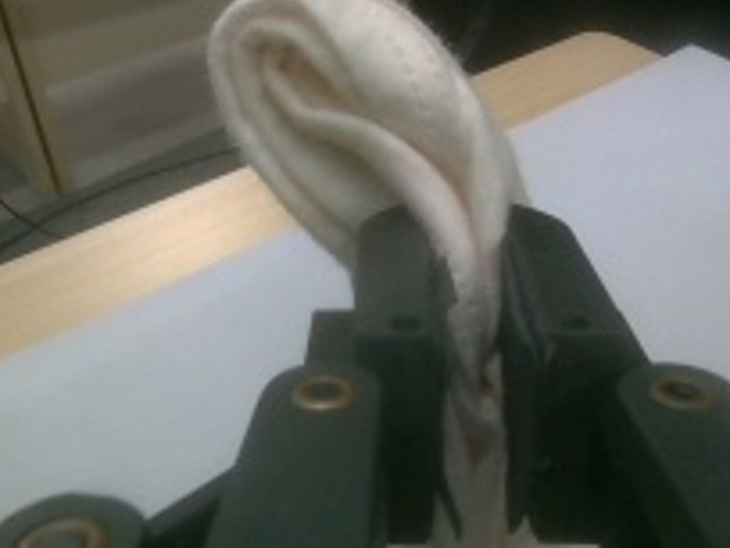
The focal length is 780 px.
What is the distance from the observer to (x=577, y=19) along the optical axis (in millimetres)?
1363

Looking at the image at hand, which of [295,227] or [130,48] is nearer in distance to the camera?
[295,227]

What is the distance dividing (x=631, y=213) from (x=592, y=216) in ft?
0.085

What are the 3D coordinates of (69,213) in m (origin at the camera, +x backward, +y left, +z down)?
(-1.555, 0.587, -0.123)

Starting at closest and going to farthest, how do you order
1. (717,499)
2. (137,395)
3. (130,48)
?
(717,499) < (137,395) < (130,48)

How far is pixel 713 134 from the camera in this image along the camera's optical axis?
55.4 cm

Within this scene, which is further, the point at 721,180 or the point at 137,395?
the point at 721,180

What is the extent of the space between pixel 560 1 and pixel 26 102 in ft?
3.323

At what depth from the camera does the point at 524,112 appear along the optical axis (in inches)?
24.31

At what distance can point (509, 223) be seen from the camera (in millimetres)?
110

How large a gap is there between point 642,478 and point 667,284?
40.0cm

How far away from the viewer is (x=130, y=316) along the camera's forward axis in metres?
0.421

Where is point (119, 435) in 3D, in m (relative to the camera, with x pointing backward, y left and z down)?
(-0.366, 0.113, 0.074)

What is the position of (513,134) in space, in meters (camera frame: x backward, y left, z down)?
(-0.555, -0.108, -0.101)

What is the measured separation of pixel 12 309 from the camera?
17.83 inches

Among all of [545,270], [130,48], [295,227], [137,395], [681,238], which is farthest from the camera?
[130,48]

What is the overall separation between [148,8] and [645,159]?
1246 millimetres

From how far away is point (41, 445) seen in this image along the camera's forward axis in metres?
0.362

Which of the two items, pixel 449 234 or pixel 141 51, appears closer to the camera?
pixel 449 234

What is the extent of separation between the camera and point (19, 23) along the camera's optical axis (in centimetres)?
137.5

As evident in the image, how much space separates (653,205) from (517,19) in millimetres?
1134

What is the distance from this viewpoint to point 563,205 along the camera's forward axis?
49.3cm

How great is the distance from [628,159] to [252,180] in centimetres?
26.3
